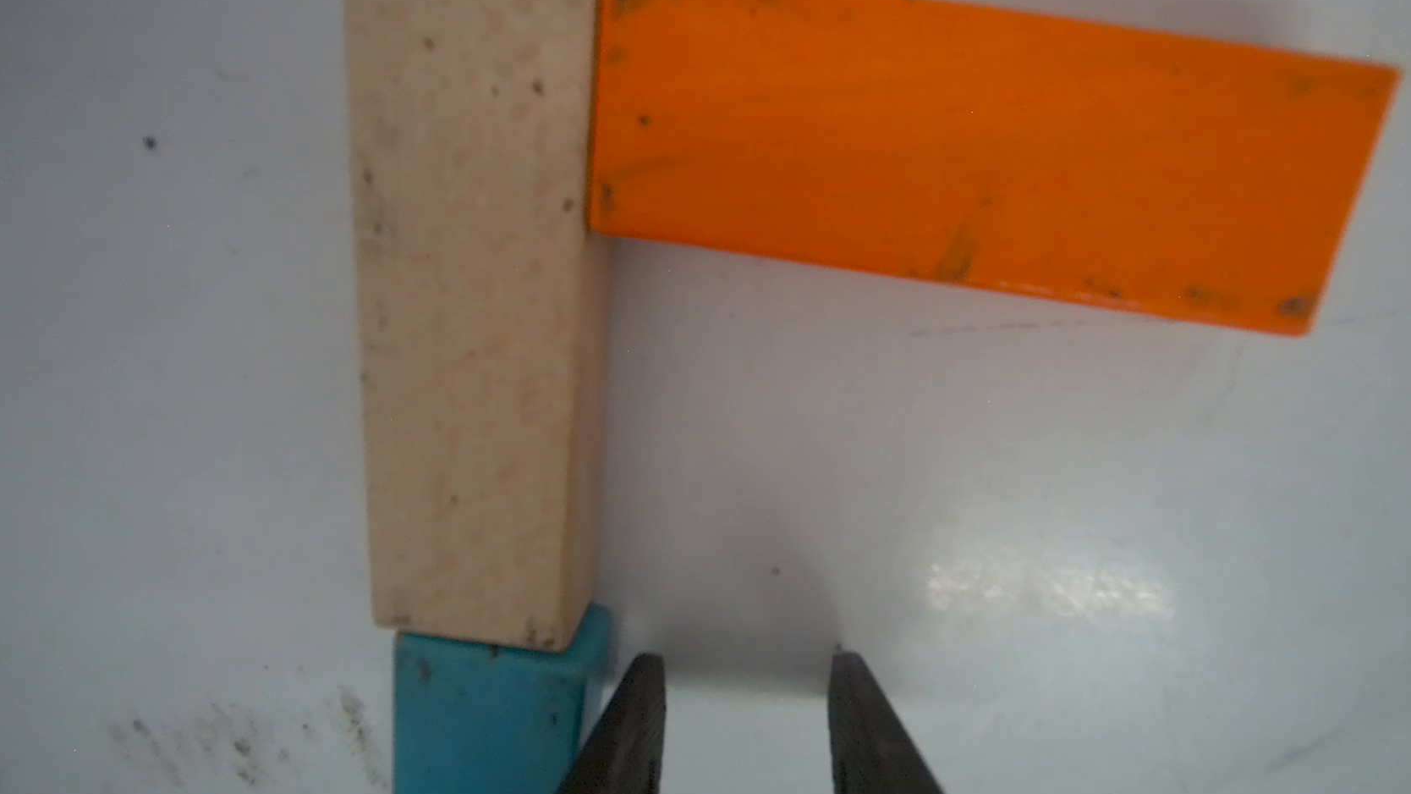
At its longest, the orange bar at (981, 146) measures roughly 3.5 inches.
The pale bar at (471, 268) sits 2.8 inches from the camera.
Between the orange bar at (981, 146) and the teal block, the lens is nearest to the orange bar.
